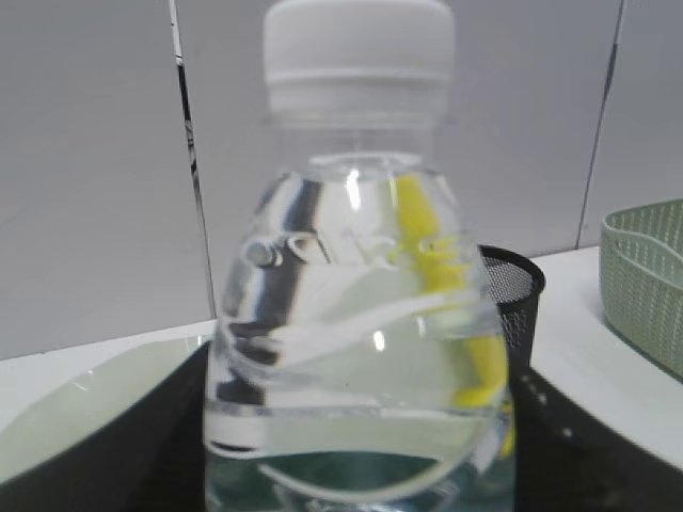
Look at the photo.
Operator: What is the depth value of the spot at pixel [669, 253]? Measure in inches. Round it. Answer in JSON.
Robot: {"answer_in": 14}
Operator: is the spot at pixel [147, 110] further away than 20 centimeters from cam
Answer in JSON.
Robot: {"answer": true}
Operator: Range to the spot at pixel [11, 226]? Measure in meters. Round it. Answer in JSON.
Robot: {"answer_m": 0.39}
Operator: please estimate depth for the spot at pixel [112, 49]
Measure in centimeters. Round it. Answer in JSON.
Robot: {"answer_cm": 37}
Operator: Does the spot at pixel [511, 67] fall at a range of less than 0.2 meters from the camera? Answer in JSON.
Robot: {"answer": false}
